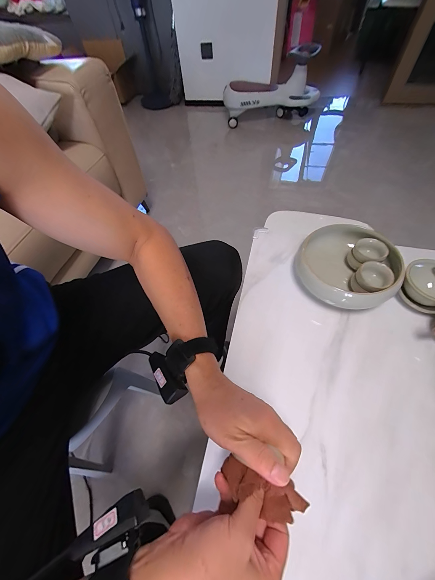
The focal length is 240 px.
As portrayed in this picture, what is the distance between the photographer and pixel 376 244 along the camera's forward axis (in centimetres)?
48.4

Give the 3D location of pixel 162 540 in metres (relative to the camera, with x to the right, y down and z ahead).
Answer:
(-0.053, 0.239, 0.226)

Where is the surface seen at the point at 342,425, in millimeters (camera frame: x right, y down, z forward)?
(196, 211, 371)

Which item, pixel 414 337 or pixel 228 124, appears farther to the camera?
pixel 228 124

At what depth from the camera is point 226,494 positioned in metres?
0.264

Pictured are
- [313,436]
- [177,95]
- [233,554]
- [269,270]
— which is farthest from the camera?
[177,95]

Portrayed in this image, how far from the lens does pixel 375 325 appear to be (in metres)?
0.454

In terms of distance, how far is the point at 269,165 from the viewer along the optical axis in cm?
143.7

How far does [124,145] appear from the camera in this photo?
0.897 metres

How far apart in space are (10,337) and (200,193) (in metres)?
1.243

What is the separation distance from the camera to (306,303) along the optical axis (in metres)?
0.483

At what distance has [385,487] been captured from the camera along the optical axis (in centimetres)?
33.0

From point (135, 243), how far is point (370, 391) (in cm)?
44.1

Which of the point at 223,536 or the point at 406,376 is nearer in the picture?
the point at 223,536

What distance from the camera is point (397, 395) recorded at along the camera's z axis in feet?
1.275

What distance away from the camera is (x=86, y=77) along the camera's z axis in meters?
0.746

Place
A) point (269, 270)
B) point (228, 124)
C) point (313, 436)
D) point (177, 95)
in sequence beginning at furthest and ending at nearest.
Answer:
point (177, 95), point (228, 124), point (269, 270), point (313, 436)

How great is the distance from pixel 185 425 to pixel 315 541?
1.537 feet

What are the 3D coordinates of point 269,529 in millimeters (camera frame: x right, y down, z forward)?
(54, 251, 249)

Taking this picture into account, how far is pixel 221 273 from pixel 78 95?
702mm

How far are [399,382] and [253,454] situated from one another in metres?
0.312

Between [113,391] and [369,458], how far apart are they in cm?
51.7

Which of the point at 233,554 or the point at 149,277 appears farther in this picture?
the point at 149,277
